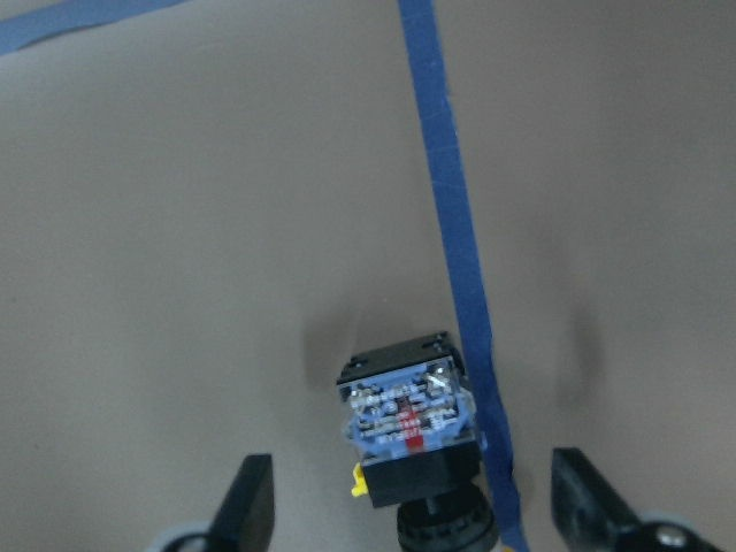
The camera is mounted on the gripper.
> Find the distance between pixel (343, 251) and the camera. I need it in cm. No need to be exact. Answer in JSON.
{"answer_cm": 17}
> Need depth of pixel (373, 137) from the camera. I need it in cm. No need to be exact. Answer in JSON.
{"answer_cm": 16}
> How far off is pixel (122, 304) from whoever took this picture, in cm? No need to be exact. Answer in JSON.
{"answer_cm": 18}
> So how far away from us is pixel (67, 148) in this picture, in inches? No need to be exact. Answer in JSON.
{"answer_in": 7}
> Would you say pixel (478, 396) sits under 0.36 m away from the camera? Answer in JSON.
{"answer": true}
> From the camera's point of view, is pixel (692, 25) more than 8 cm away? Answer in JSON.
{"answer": true}
